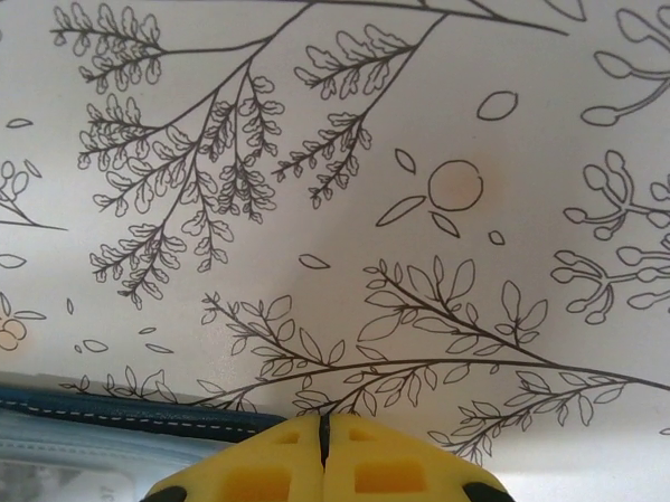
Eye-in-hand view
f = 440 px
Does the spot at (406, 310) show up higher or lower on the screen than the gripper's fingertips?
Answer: Higher.
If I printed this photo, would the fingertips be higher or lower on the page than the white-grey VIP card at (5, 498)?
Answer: Higher.
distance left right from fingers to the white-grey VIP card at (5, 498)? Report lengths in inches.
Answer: 3 inches left.
